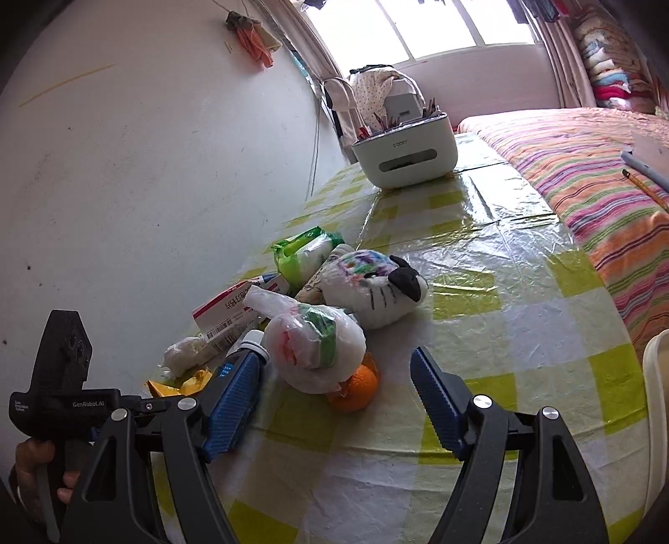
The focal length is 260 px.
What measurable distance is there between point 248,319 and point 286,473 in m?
0.193

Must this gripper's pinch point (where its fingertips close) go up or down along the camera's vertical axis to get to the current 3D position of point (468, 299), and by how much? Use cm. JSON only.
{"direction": "up", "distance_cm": 2.4}

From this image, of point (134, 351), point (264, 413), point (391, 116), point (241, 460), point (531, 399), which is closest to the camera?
point (531, 399)

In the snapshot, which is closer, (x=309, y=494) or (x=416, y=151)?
(x=309, y=494)

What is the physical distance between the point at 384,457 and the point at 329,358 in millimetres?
72

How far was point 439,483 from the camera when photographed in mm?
96

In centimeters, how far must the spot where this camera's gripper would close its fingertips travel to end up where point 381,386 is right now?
6.0

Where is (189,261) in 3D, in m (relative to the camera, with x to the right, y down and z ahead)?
(-0.401, -0.065, 0.630)

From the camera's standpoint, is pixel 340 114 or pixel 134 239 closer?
pixel 134 239

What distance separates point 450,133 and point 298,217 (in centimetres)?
41.5

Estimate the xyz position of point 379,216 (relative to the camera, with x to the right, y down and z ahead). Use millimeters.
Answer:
(75, -115, 419)

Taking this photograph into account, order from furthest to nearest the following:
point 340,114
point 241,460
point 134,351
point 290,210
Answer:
point 340,114 > point 290,210 > point 134,351 > point 241,460

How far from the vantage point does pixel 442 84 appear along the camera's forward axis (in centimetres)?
177.6

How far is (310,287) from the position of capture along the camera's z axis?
10.33 inches

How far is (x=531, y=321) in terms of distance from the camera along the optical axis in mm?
144

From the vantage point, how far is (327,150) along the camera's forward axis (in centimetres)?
138.5

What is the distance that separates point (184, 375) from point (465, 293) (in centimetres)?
33.8

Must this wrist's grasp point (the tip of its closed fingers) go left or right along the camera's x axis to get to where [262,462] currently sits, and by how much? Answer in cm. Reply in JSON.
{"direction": "left", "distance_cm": 5.3}

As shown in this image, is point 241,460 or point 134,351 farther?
point 134,351

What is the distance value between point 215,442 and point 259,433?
0.127 meters

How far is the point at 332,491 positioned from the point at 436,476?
0.200 ft

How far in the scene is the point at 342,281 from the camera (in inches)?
8.07

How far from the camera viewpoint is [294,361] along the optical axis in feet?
0.399

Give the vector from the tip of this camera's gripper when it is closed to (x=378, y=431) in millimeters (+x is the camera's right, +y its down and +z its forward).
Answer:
(26, 55, 11)

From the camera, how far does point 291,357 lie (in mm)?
122

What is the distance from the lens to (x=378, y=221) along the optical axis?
403mm

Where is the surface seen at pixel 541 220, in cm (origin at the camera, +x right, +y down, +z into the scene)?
(23.8, -7.4, 21.8)
